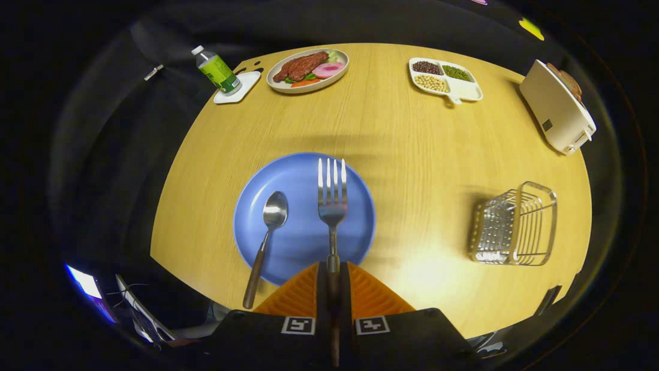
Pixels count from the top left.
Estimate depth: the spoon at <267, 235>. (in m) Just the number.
0.263
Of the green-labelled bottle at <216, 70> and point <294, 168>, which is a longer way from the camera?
green-labelled bottle at <216, 70>
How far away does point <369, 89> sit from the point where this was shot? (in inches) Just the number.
13.8
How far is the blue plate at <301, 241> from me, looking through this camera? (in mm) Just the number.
261
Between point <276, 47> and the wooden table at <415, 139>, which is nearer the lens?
wooden table at <415, 139>
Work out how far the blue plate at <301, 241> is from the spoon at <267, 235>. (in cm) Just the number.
5.1
